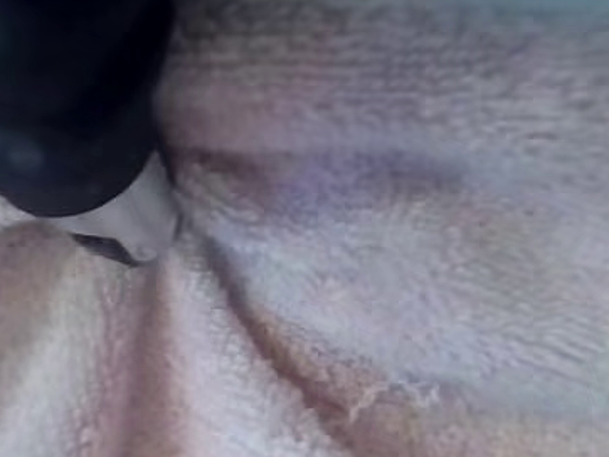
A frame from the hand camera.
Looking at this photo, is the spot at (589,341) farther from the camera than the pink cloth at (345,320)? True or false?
True.
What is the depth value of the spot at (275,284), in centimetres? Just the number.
9.8
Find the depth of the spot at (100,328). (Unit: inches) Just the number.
3.6
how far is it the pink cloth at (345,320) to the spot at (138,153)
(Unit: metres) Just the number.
0.051
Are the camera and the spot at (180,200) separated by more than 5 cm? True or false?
True.
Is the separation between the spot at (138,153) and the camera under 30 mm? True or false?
False.
